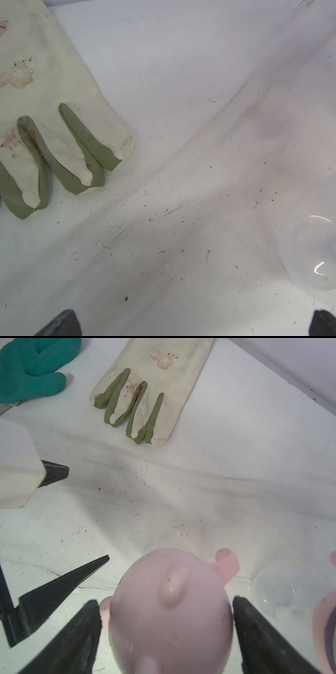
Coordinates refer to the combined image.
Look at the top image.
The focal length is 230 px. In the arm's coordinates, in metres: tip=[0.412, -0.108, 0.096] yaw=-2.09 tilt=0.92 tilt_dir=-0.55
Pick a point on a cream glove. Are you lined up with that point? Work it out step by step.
Cream glove: at (16, 95)
Going straight down, the gripper lands at: (195, 318)
Gap right in the picture ≈ -0.167 m
Gap up in the picture ≈ 0.174 m
Picture right, in the arm's axes = (cos(yaw), sin(yaw)) = (cos(-2.09), sin(-2.09)) = (-0.496, -0.868)
Picture up, in the arm's axes = (-sin(yaw), cos(yaw)) = (0.868, -0.496)
Move = gap right × picture right + gap up × picture up = -0.167 × (-0.496, -0.868) + 0.174 × (0.868, -0.496) = (0.234, 0.059) m
Target = tip + move = (0.412, -0.108) + (0.234, 0.059) = (0.646, -0.049) m
Length of the move = √(0.234² + 0.059²) = 0.241 m
Lined up (within 0.02 m)? 0.241 ≥ 0.02, so no
